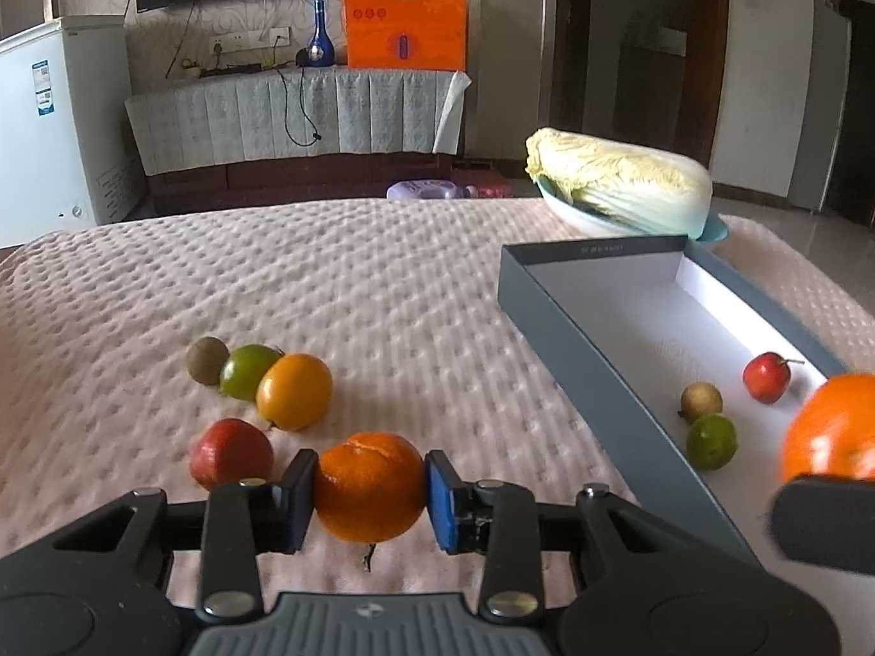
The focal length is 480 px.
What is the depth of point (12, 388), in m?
0.24
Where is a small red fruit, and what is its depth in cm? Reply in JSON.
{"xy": [232, 452], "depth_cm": 18.1}
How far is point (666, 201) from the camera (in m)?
0.36
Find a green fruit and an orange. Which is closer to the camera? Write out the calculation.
Green fruit: pixel (713, 435), depth ≈ 17.6 cm
Orange: pixel (371, 481), depth ≈ 13.2 cm
Comparison: 13.2 < 17.6
Closer to the camera: orange
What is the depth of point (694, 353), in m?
0.26
